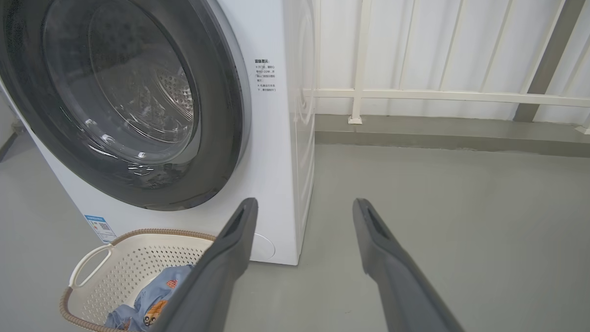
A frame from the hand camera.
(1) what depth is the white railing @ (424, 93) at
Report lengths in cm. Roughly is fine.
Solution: 106 cm.
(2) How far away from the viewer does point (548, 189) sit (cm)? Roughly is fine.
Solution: 79 cm.
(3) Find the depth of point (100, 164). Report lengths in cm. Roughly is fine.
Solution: 48 cm.
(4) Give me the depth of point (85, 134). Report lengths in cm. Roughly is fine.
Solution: 47 cm.
